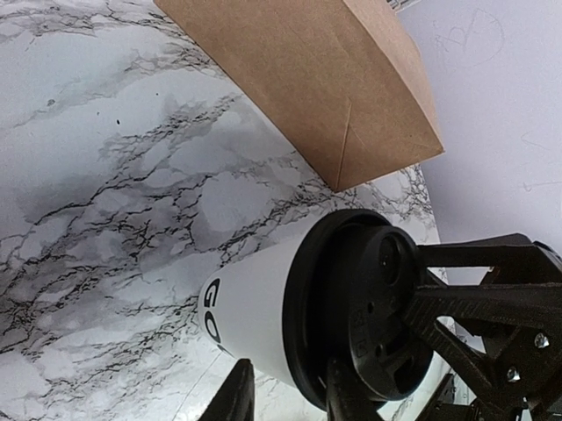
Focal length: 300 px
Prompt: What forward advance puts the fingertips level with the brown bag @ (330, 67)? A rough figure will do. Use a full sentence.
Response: Along where the gripper points, the separation between its tips and the brown bag @ (330, 67) is 0.17 m.

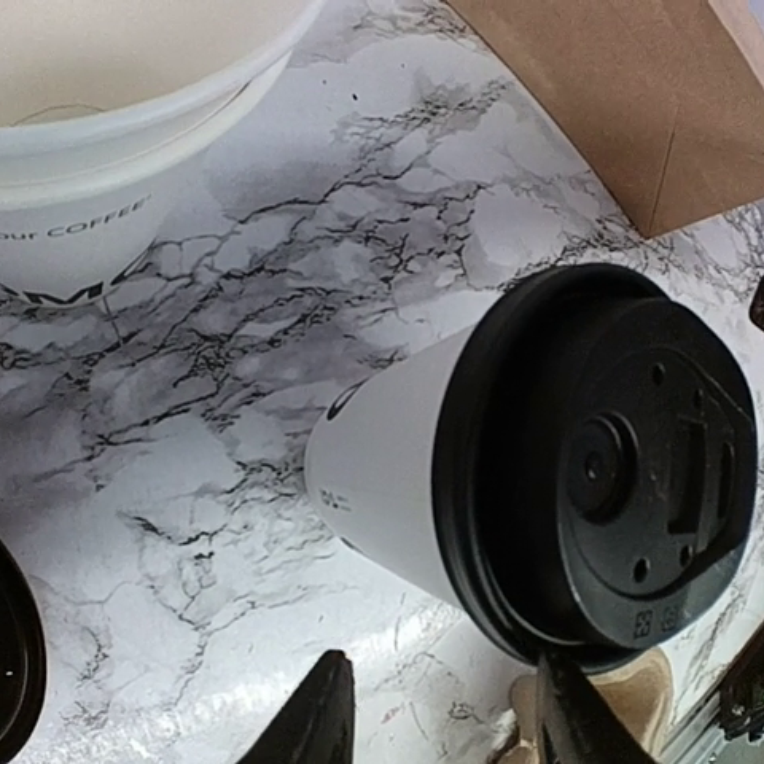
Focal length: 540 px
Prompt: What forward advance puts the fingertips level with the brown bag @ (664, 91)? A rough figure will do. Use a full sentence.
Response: Along where the gripper points, the separation between its tips and the brown bag @ (664, 91) is 0.22 m.

